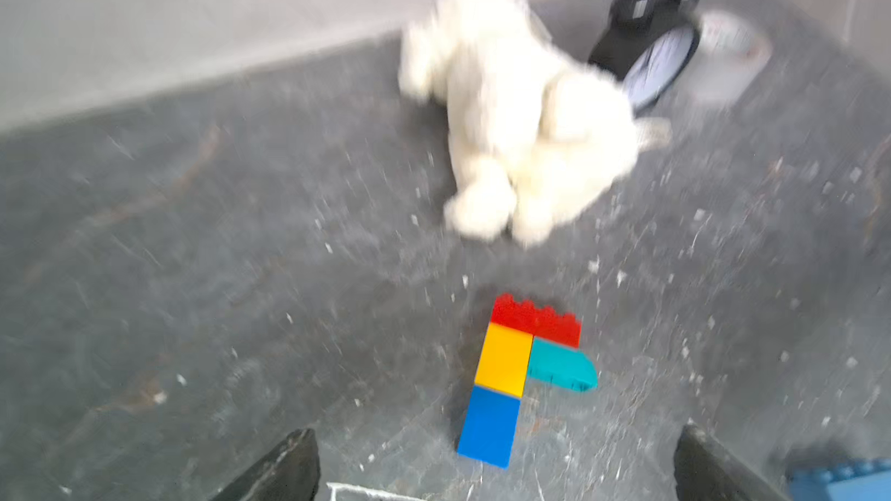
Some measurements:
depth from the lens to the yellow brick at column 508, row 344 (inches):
9.8
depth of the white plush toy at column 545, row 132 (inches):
9.7
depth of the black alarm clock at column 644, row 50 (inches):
12.4
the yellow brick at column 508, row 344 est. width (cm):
3.2
